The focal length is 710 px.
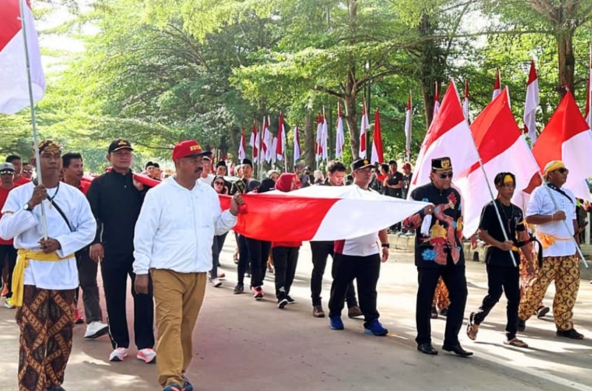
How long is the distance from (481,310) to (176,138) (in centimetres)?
2947

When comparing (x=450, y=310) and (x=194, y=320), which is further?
(x=450, y=310)

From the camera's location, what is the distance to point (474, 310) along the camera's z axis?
29.9ft

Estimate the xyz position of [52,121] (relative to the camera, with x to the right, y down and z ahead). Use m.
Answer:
(-14.77, -4.48, 43.28)

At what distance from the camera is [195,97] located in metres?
33.4

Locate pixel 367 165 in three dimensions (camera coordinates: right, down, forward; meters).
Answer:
(0.77, -0.31, 7.62)

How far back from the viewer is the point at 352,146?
23.3 m

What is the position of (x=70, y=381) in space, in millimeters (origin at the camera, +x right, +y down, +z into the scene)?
(-1830, 1508, 5805)

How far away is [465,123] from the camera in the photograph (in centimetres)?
762

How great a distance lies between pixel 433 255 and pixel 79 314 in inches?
178

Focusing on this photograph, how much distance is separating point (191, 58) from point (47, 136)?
980 cm

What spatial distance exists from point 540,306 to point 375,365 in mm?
2975

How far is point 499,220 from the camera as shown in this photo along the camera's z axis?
23.2 ft

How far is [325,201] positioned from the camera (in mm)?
7051

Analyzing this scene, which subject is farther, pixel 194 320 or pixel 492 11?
pixel 492 11

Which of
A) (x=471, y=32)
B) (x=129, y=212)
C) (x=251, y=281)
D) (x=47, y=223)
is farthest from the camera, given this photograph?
(x=471, y=32)

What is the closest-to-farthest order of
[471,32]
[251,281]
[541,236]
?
[541,236]
[251,281]
[471,32]

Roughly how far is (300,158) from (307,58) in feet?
65.2

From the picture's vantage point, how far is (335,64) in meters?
17.8

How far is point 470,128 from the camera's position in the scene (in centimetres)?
839

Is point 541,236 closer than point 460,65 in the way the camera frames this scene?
Yes

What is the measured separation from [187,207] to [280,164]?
1135 inches

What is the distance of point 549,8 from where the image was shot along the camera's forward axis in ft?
41.7
